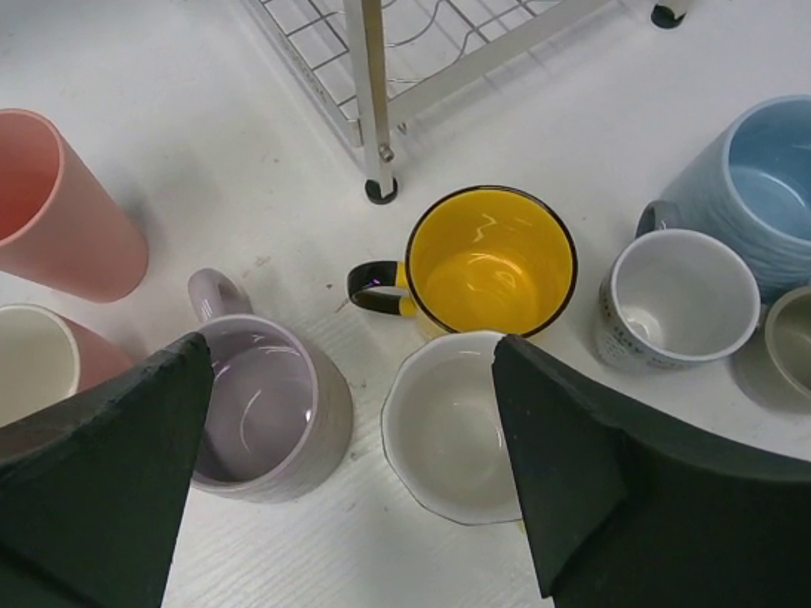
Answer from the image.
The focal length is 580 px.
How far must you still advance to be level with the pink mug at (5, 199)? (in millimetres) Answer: Roughly 182 mm.
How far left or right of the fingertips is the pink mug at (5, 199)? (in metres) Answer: Left 0.219 m.
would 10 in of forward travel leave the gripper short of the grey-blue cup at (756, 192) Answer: Nope.
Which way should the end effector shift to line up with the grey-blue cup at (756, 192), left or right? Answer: Right.
